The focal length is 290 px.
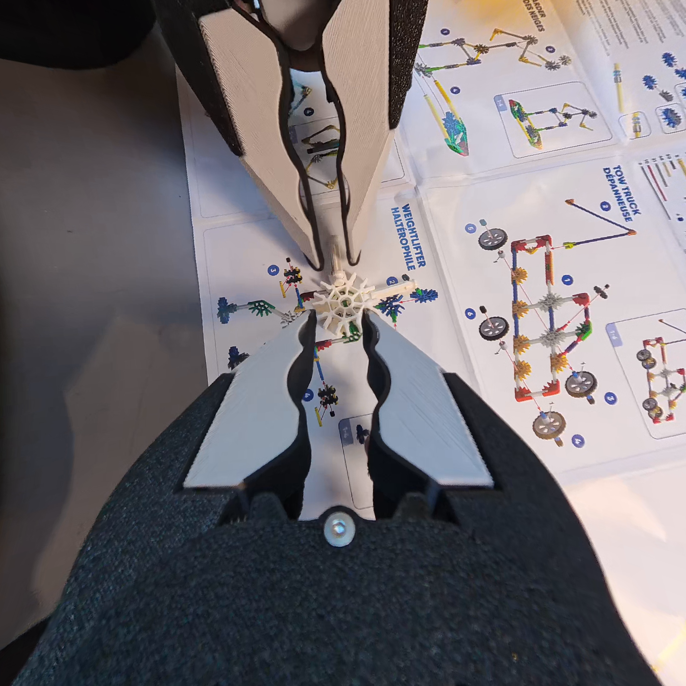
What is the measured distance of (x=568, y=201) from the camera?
0.604 feet

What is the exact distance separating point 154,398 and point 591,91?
34.9 cm

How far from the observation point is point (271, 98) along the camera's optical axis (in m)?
0.113

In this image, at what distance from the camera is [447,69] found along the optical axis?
8.13 inches

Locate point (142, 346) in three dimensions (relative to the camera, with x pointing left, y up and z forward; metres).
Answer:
(0.114, -0.002, 0.163)

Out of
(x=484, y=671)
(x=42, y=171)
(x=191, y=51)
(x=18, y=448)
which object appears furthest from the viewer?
(x=42, y=171)

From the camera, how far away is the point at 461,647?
0.129 ft

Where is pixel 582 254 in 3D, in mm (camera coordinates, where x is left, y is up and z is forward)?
(-147, 54, 176)

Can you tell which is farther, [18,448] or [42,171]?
[42,171]

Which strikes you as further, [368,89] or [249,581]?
[368,89]

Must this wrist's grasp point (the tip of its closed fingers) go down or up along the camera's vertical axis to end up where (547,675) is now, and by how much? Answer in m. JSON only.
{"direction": "down", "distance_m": 0.057}

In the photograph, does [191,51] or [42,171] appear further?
[42,171]

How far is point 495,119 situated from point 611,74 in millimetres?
95

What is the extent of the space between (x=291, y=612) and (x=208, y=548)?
0.68 inches

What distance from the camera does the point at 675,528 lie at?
0.469 ft

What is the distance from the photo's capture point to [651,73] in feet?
0.671

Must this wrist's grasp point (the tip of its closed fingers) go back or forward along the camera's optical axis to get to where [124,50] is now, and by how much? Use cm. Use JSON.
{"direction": "forward", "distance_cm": 5.4}

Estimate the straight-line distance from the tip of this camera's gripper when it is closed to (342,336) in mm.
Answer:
17

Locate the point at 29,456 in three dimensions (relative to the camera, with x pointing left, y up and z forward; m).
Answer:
(0.163, -0.059, 0.150)

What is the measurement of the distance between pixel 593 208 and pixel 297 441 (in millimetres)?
232

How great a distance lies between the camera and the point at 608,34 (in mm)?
212

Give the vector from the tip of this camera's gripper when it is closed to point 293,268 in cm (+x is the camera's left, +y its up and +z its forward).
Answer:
(3.0, 3.1, 2.2)

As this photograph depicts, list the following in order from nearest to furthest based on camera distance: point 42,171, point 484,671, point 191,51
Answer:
1. point 484,671
2. point 191,51
3. point 42,171

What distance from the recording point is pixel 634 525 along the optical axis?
0.144 meters

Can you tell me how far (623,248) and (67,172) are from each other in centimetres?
35.6

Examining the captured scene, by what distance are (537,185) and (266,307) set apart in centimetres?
19.0

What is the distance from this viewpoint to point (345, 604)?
0.043 meters
